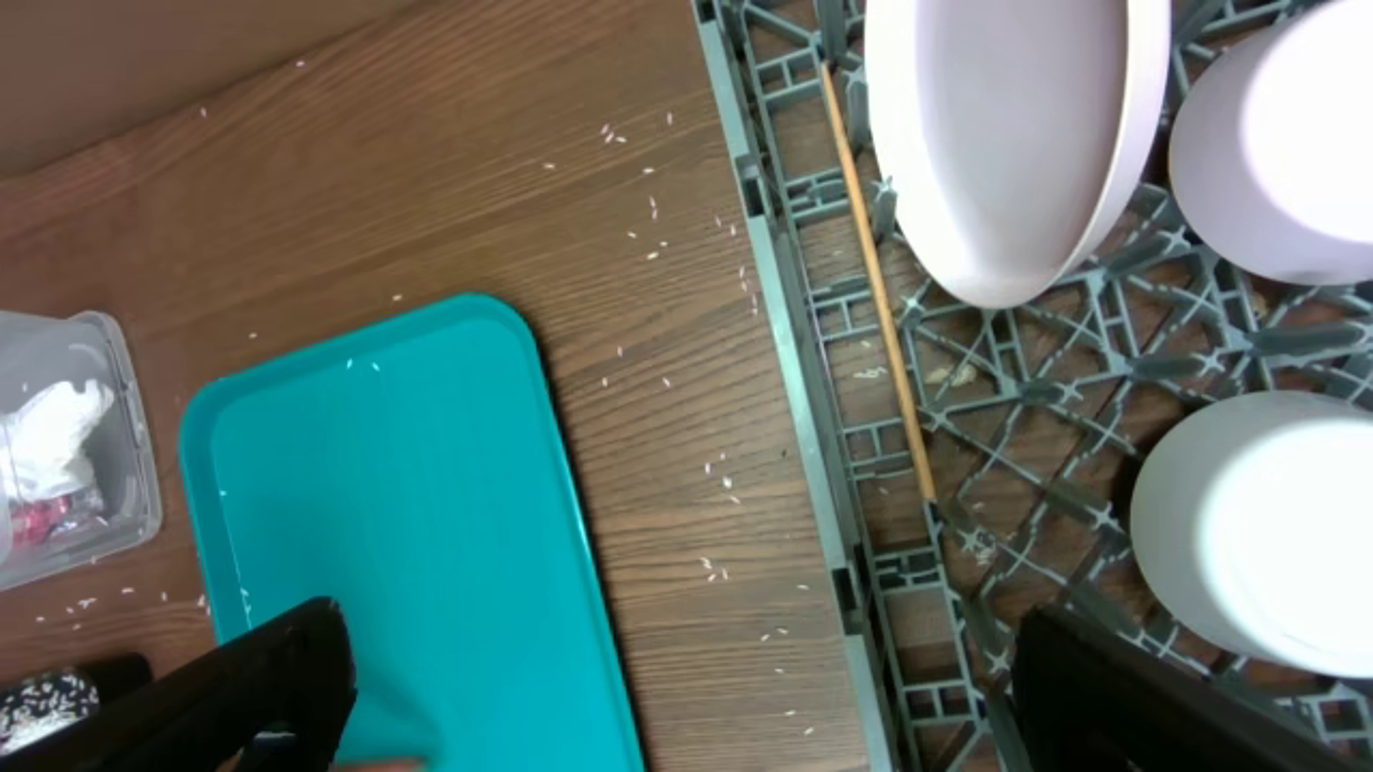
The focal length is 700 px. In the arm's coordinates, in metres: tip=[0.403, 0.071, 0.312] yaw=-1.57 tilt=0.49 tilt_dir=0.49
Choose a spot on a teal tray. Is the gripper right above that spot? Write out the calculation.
Teal tray: at (382, 492)
Spot straight below the gripper: (805, 466)
Gap right in the picture ≈ -0.296 m
Gap up in the picture ≈ -0.039 m
Picture right, in the arm's axes = (cos(yaw), sin(yaw)) = (cos(-1.57), sin(-1.57)) = (0.001, -1.000)
Picture up, in the arm's axes = (-sin(yaw), cos(yaw)) = (1.000, 0.001)
Move = gap right × picture right + gap up × picture up = -0.296 × (0.001, -1.000) + (-0.039) × (1.000, 0.001) = (-0.039, 0.296) m
New position = tip + move = (0.403, 0.071) + (-0.039, 0.296) = (0.364, 0.367) m
Length of the move = √((-0.039)² + 0.296²) = 0.299 m
Lined up (within 0.02 m)? 0.299 ≥ 0.02, so no
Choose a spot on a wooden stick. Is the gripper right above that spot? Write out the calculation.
Wooden stick: at (831, 99)
Spot straight below the gripper: (805, 466)
Gap right in the picture ≈ 0.008 m
Gap up in the picture ≈ 0.191 m
Picture right, in the arm's axes = (cos(yaw), sin(yaw)) = (cos(-1.57), sin(-1.57)) = (0.001, -1.000)
Picture up, in the arm's axes = (-sin(yaw), cos(yaw)) = (1.000, 0.001)
Move = gap right × picture right + gap up × picture up = 0.008 × (0.001, -1.000) + 0.191 × (1.000, 0.001) = (0.191, -0.008) m
New position = tip + move = (0.403, 0.071) + (0.191, -0.008) = (0.594, 0.063) m
Length of the move = √(0.191² + (-0.008)²) = 0.191 m
Lined up (within 0.02 m)? 0.191 ≥ 0.02, so no
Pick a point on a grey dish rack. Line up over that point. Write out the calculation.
Grey dish rack: at (1056, 382)
Spot straight below the gripper: (805, 466)
Gap right in the picture ≈ 0.122 m
Gap up in the picture ≈ 0.037 m
Picture right, in the arm's axes = (cos(yaw), sin(yaw)) = (cos(-1.57), sin(-1.57)) = (0.001, -1.000)
Picture up, in the arm's axes = (-sin(yaw), cos(yaw)) = (1.000, 0.001)
Move = gap right × picture right + gap up × picture up = 0.122 × (0.001, -1.000) + 0.037 × (1.000, 0.001) = (0.037, -0.122) m
New position = tip + move = (0.403, 0.071) + (0.037, -0.122) = (0.440, -0.051) m
Length of the move = √(0.037² + (-0.122)²) = 0.127 m
Lined up already (within 0.02 m)? 0.127 ≥ 0.02, so no
